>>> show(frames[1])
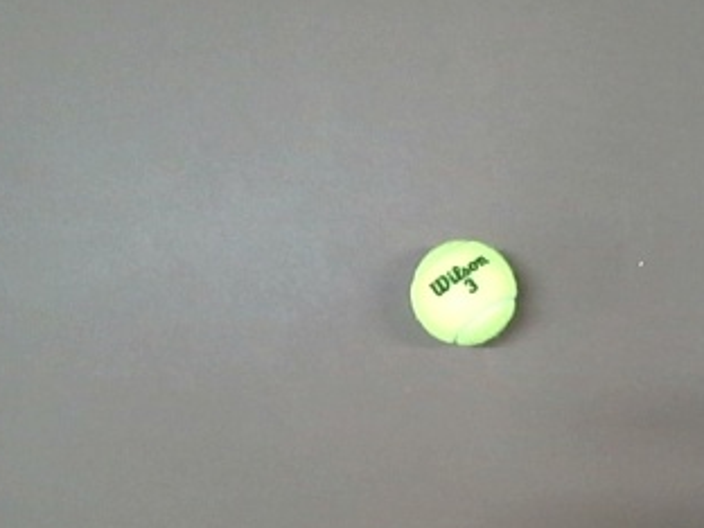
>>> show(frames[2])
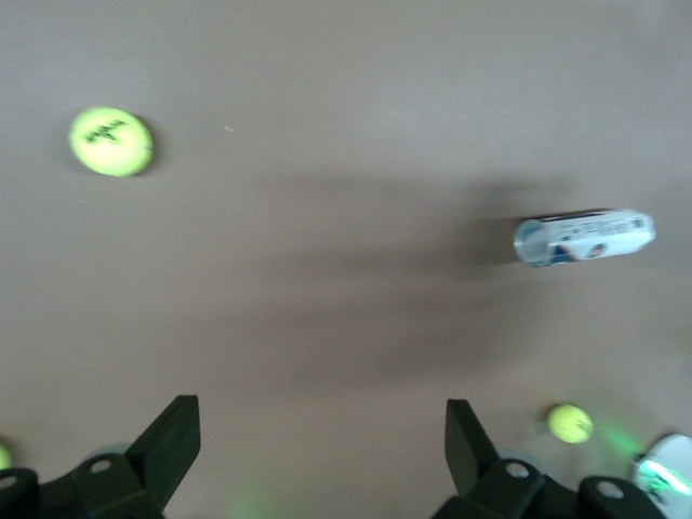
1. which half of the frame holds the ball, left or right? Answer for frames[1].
Right
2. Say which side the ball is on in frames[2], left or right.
Left
